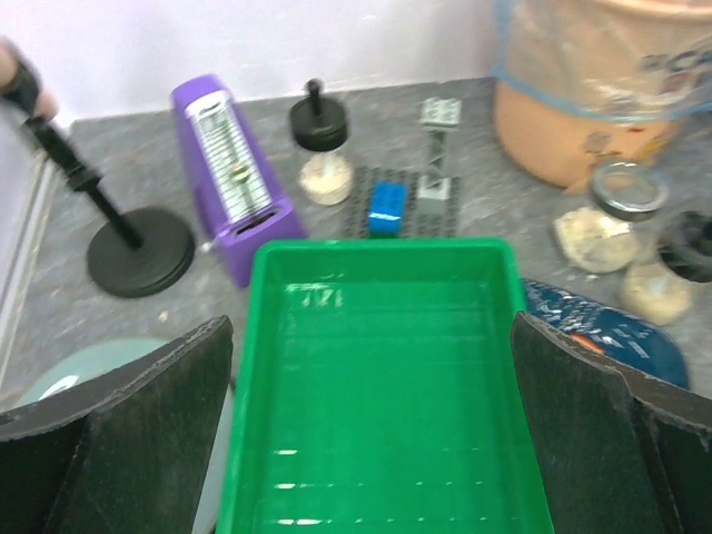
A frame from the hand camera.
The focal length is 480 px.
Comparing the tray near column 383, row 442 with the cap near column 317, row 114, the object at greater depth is the cap.
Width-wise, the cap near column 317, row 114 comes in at 6.3 centimetres.
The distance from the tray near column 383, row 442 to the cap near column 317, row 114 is 32.3 centimetres.
